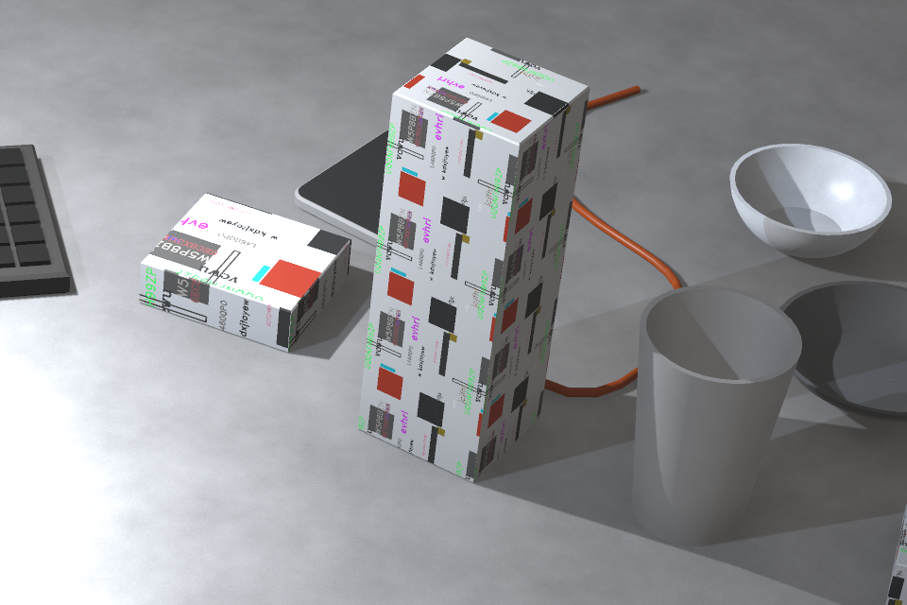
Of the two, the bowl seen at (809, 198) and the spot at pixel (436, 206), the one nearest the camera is the spot at pixel (436, 206).
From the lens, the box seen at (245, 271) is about 1.53 metres away.
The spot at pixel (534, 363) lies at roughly 1.46 metres from the camera.
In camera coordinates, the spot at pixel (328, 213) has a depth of 1.62 metres.
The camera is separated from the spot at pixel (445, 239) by 1.38 metres.
